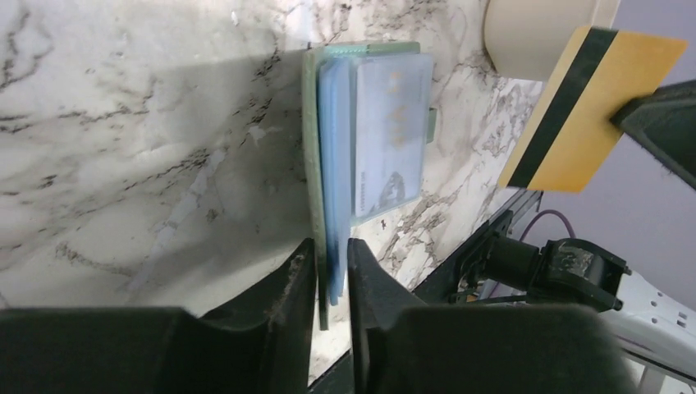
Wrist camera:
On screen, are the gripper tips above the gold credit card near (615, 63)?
no

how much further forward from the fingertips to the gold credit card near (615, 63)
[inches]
2.5in

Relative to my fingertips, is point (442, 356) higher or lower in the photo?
lower

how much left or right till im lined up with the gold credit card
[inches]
4.9in right

